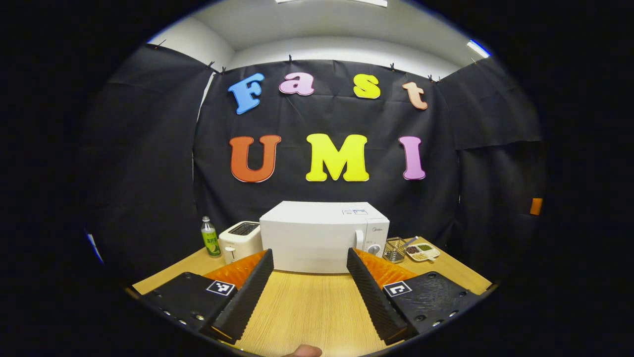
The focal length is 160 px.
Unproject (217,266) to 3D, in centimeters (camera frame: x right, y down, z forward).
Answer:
(-35.9, 35.2, 42.2)

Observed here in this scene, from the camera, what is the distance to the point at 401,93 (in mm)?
783

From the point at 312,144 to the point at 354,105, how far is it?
1.220 feet

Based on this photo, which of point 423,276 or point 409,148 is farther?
point 409,148

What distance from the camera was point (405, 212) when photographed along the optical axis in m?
0.788

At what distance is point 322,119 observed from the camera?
2.694 ft

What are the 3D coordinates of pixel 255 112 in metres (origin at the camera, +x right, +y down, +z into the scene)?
(-0.350, -0.460, 0.806)

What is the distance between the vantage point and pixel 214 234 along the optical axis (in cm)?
49.0

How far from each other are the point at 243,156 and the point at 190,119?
1.548 feet

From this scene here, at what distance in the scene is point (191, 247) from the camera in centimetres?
67.1

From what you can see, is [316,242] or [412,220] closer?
[316,242]

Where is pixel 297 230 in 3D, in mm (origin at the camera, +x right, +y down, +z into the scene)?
(-48, 156, 422)

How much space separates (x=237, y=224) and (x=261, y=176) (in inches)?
13.62

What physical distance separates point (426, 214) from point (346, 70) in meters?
1.165

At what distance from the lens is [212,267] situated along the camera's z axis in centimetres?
40.2

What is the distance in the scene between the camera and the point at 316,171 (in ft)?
2.697

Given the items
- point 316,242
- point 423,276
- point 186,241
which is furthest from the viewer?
point 186,241

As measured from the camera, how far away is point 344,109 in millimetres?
815

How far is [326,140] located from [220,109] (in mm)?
717

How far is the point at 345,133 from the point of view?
823 mm

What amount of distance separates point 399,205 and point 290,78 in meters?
1.092

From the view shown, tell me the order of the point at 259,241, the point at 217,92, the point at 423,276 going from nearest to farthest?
1. the point at 423,276
2. the point at 259,241
3. the point at 217,92

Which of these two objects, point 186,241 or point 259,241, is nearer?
point 259,241
